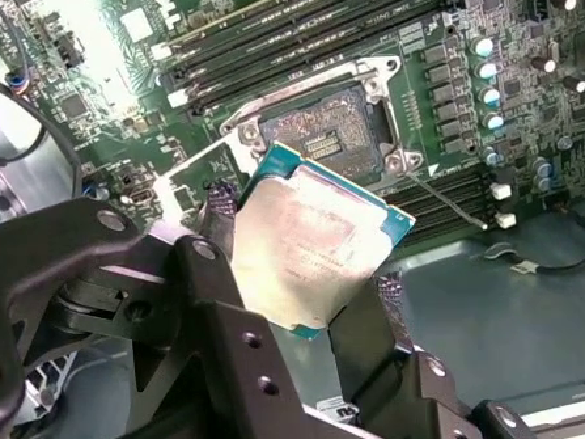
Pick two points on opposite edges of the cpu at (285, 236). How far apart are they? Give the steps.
Physical size ≈ 4.2 cm
Opposite edges: (237, 209), (363, 281)
Size in the image = √((363 − 237)² + (281 − 209)²) = 145 px
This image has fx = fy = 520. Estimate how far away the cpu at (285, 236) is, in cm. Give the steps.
Distance from the camera = focal length × physical size / size in the image = 520 × 4.2 / 145 = 15.1 cm
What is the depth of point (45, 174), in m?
0.327
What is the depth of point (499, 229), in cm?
32.4
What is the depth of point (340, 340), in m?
0.151
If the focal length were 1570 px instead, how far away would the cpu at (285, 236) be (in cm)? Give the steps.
Distance from the camera = focal length × physical size / size in the image = 1570 × 4.2 / 145 = 45.5 cm
